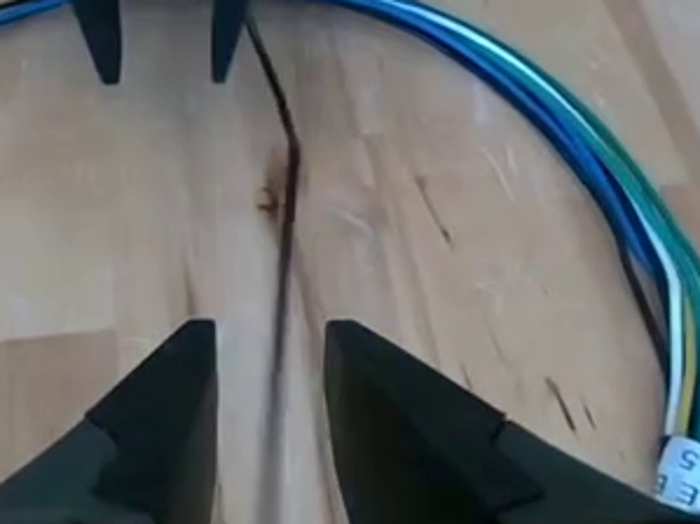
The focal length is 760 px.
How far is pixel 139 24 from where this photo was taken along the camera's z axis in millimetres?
265

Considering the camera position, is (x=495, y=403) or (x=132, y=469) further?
(x=495, y=403)

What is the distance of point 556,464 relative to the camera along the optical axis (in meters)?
0.070

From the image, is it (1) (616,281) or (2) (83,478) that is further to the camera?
(1) (616,281)

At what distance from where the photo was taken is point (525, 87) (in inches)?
10.12

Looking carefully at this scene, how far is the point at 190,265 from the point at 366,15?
0.116 metres

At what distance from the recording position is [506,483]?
66mm

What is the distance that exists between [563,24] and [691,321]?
4.47 inches

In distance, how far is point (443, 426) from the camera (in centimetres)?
7.6

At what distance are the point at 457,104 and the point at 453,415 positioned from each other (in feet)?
0.629

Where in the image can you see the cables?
(490,57)

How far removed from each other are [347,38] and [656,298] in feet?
0.420

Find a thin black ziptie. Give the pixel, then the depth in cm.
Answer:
(289, 195), 23.5 cm

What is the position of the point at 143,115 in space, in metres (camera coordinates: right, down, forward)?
(-0.069, -0.049, 0.246)

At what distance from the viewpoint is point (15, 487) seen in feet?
0.187

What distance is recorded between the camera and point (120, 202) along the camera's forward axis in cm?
22.9

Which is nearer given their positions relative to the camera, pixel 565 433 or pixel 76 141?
pixel 565 433

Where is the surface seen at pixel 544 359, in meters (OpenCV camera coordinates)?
(0.050, 0.026, 0.216)

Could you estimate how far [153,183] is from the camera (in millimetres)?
233
